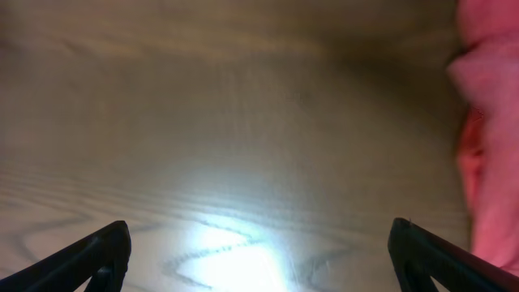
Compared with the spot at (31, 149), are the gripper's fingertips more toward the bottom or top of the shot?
Bottom.
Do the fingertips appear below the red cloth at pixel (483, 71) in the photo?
Yes.
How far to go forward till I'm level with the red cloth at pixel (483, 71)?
About 0.150 metres.
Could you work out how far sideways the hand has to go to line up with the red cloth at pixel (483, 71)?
0.186 metres to the right.
